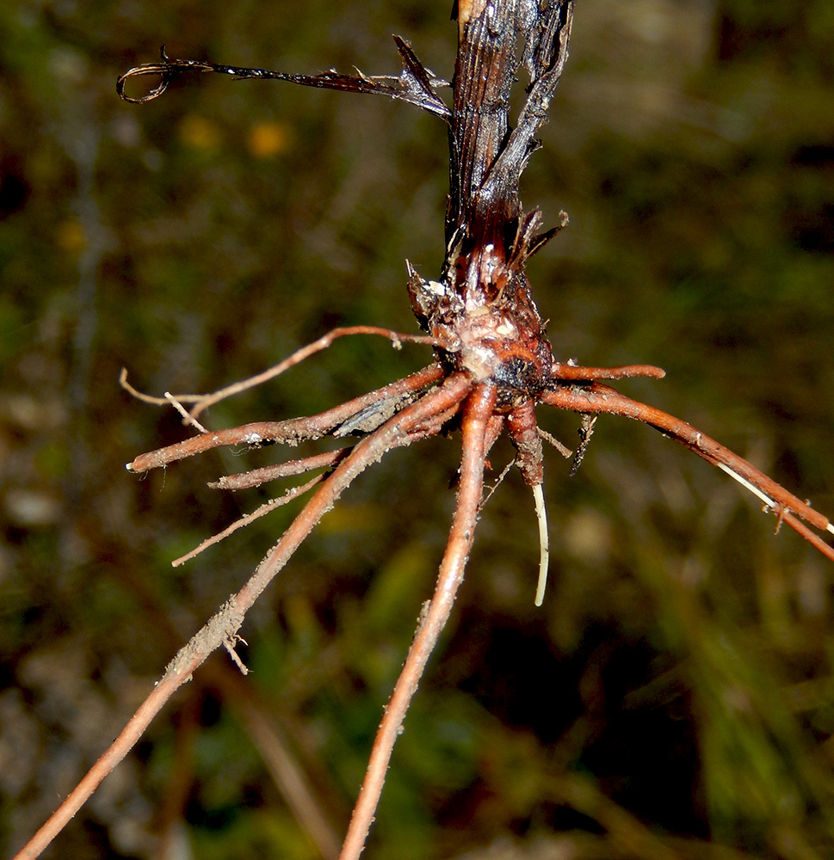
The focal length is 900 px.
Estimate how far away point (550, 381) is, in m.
0.122
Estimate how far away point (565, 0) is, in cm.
10.3
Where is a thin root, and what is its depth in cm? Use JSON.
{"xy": [541, 543], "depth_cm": 12.6}
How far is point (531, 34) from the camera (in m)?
0.104
